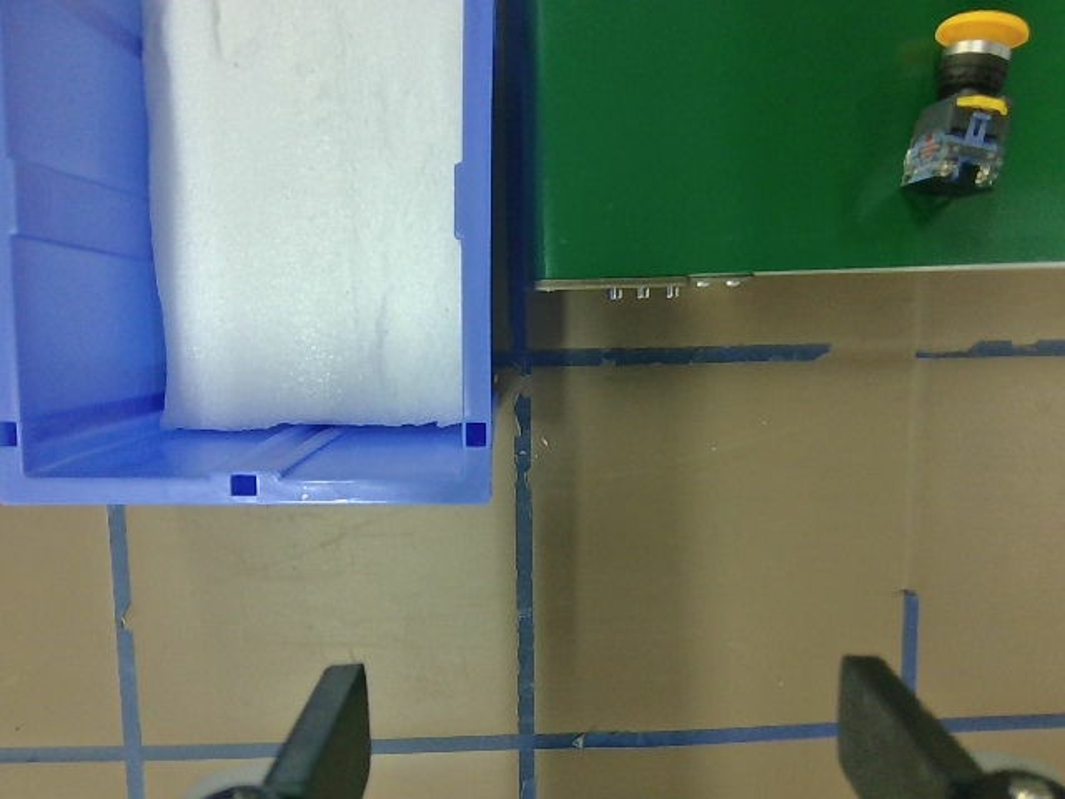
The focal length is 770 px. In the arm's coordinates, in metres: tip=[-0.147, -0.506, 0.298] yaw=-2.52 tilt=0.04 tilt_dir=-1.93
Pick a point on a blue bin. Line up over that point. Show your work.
Blue bin: pixel (84, 362)
Going straight down, the gripper lands at: (544, 453)
Error right in the picture ≈ -0.213 m
Error up in the picture ≈ 0.064 m
Picture right, in the arm's axes = (cos(yaw), sin(yaw)) = (cos(-2.52), sin(-2.52)) = (-0.813, -0.582)
Picture up, in the arm's axes = (-sin(yaw), cos(yaw)) = (0.582, -0.813)
Move = error right × picture right + error up × picture up = -0.213 × (-0.813, -0.582) + 0.064 × (0.582, -0.813) = (0.210, 0.072) m
Target = tip + move = (-0.147, -0.506) + (0.210, 0.072) = (0.063, -0.434) m
Length of the move = √(0.210² + 0.072²) = 0.222 m
Lined up to begin with (within 0.02 m)? 0.222 ≥ 0.02, so no
